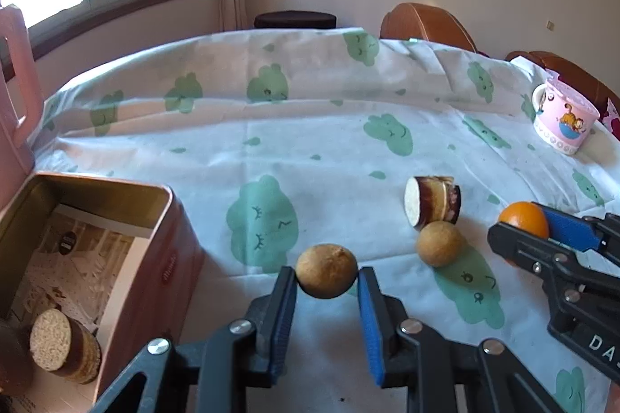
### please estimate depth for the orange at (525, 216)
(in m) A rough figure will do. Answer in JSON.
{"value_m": 0.12}

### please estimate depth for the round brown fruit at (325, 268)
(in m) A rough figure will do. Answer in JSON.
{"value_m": 0.11}

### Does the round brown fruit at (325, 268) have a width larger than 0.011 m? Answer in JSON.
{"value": true}

